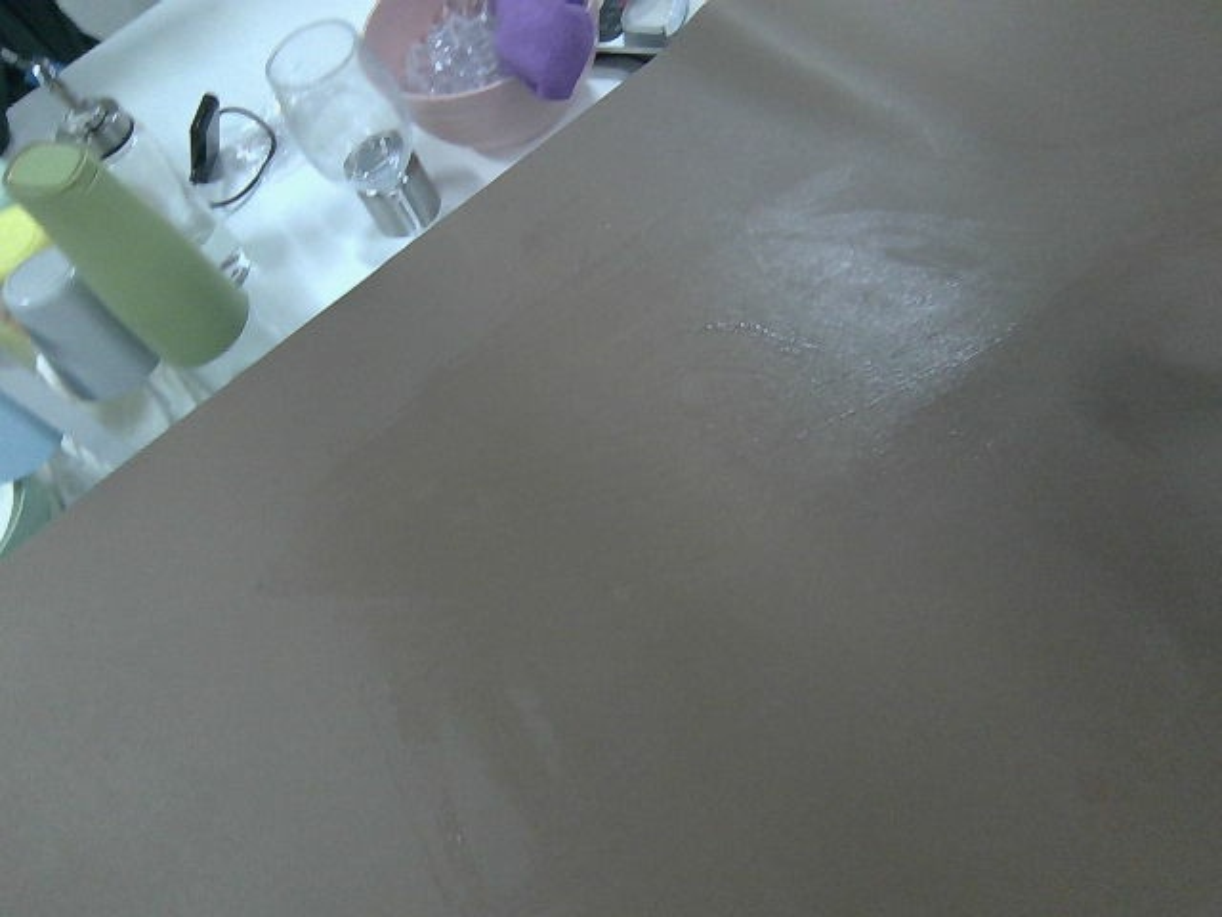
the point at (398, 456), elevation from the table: 0.000 m.
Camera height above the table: 0.409 m.
